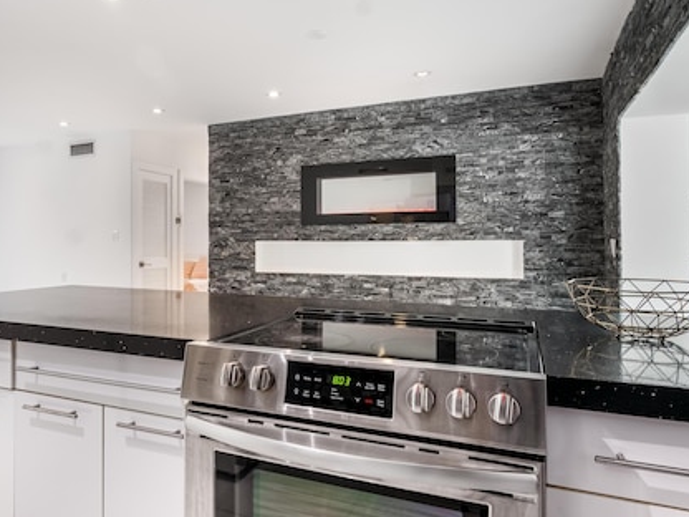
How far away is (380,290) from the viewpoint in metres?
4.75

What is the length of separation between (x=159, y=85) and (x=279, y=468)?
12.3 ft

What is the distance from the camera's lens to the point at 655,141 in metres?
3.23

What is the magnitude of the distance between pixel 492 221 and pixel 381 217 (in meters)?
0.97

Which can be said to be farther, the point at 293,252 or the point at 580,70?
the point at 293,252

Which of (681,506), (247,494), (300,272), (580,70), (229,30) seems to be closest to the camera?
(681,506)

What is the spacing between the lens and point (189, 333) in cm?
129

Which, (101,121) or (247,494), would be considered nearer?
(247,494)

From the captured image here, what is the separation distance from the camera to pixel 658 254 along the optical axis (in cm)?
317

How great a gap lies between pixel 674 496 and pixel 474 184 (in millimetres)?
3732

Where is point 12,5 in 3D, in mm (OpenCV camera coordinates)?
(-1811, -1376, 2612)

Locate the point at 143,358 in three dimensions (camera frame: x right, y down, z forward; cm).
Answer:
(-54, 27, 130)

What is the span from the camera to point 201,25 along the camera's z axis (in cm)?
297

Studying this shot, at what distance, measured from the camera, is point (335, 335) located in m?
1.33

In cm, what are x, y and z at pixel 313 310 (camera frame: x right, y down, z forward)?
(-11, 19, 178)

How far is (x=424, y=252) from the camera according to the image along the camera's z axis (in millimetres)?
4612

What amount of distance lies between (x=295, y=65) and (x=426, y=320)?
2.64 m

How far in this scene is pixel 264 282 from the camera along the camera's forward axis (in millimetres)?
5164

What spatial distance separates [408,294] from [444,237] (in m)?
0.60

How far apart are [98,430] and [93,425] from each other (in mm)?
23

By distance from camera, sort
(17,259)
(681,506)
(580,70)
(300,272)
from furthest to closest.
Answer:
(17,259) > (300,272) > (580,70) > (681,506)

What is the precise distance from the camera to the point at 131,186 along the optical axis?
219 inches
